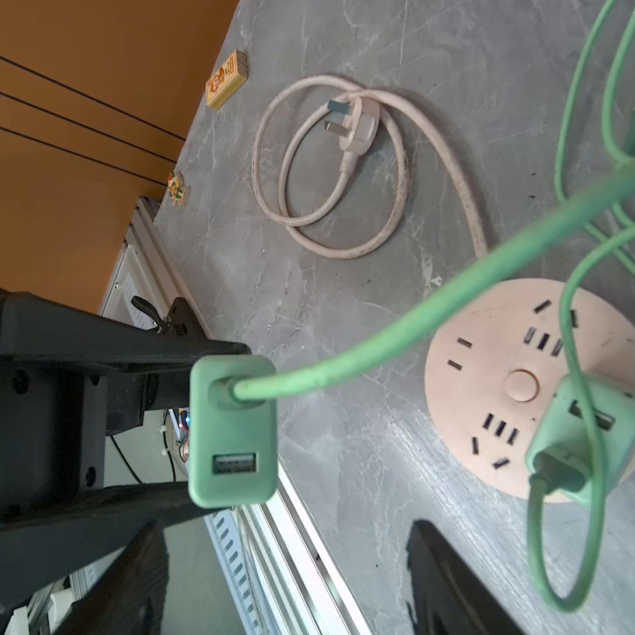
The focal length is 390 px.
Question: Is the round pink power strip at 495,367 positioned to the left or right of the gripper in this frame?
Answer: right

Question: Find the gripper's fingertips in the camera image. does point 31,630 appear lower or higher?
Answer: lower

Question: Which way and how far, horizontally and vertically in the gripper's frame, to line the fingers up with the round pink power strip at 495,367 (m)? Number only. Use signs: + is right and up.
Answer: [0.106, -0.023]

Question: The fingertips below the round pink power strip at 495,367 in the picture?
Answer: yes

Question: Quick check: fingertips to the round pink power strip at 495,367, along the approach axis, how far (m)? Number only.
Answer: 0.109

